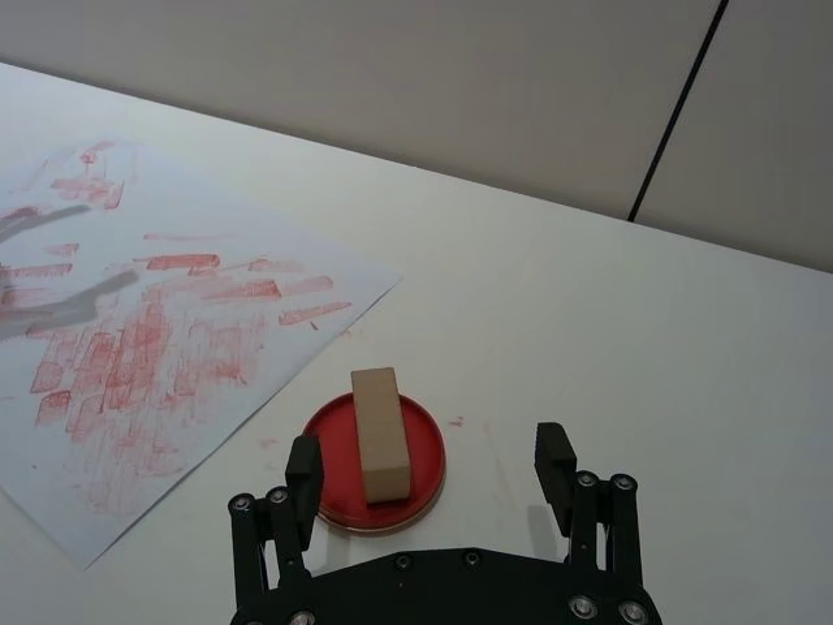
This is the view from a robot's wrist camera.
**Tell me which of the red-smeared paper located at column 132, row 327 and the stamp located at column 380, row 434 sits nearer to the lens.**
stamp

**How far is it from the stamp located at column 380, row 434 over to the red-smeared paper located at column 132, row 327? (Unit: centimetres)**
15.8

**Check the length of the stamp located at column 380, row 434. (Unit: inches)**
2.2

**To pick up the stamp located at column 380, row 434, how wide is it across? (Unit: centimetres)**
1.8

